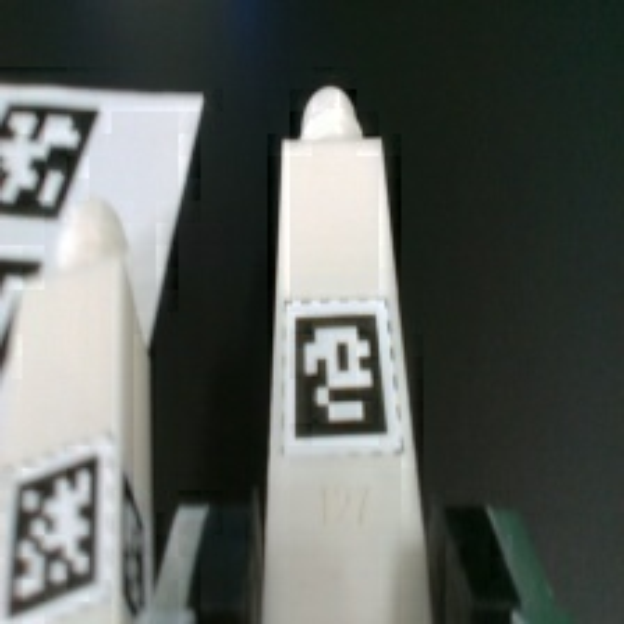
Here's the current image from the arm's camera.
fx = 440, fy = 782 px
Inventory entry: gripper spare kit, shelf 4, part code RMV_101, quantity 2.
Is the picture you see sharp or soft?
The picture is rather soft and blurry, with fine details hard to make out.

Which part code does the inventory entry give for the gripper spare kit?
The part code given for the gripper spare kit is RMV_101.

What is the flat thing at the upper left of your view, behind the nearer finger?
A white sheet with black-and-white square markers

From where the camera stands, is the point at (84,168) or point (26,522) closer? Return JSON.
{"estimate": "point (26,522)"}

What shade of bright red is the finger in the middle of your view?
It isn't red; the finger in the middle is off-white.

